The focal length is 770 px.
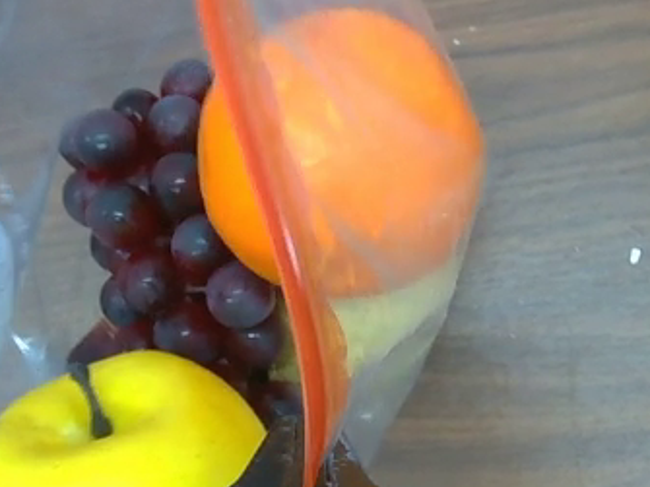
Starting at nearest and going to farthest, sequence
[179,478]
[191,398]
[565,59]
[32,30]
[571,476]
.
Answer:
[179,478] → [191,398] → [571,476] → [565,59] → [32,30]

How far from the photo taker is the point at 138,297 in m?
0.222

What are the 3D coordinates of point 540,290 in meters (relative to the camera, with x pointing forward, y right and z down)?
(0.320, 0.090, 0.020)

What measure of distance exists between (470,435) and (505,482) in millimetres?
24

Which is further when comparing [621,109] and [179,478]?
[621,109]

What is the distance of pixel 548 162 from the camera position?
328mm

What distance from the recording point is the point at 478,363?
1.051 feet

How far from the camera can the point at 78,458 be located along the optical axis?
166mm

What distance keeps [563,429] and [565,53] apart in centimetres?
15.8

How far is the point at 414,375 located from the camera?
1.021 feet

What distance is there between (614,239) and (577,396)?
67 mm

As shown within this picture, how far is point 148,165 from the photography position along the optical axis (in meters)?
0.241

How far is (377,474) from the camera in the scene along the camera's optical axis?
0.321m

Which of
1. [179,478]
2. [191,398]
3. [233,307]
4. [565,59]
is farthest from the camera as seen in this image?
[565,59]

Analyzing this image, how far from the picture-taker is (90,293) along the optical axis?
0.355m

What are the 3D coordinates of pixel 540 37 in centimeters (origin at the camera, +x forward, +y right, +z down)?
(33.6, 9.1, -8.6)

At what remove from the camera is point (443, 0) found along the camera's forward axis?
0.346m

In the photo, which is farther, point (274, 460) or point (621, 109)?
point (621, 109)

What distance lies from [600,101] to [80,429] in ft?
0.819

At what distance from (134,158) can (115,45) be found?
0.508 ft

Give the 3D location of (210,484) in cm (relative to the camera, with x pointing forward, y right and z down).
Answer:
(16.6, -2.6, 5.4)

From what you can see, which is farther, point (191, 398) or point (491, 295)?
point (491, 295)

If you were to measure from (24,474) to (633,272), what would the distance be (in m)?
0.249
